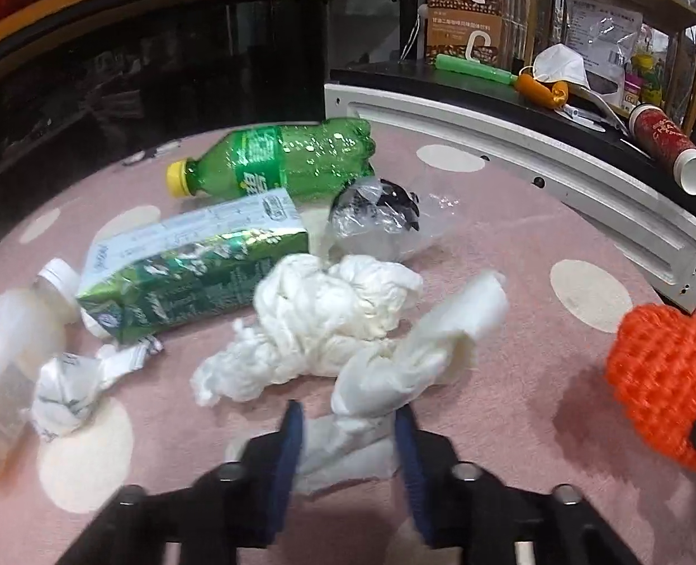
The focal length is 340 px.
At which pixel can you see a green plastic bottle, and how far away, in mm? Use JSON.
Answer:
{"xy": [275, 161], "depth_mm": 224}

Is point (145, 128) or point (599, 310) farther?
point (145, 128)

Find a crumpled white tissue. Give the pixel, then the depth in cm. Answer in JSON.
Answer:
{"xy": [336, 326], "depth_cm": 12.9}

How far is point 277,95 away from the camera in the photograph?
1137 millimetres

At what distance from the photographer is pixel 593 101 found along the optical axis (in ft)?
1.367

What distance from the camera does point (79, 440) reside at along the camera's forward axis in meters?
0.120

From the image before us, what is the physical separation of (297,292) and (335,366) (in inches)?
1.45

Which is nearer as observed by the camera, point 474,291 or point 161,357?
point 474,291

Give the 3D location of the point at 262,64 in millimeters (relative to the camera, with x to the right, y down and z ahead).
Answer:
(-319, -840, 1086)

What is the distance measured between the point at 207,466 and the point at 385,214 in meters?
0.144

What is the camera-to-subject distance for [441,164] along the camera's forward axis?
31.6cm

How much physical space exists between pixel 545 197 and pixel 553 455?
247 millimetres

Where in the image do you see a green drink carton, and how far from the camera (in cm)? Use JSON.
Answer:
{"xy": [192, 276], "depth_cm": 14.8}

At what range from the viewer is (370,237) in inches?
6.76

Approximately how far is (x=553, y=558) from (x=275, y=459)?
7.3cm

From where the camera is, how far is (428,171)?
305 millimetres

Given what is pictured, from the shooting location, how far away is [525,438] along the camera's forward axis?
0.125 m

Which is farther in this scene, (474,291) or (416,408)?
(416,408)

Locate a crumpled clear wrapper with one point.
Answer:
[380,215]

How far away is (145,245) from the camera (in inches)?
5.82

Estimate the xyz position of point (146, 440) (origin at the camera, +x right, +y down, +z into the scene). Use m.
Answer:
(-0.093, 0.069, 0.125)
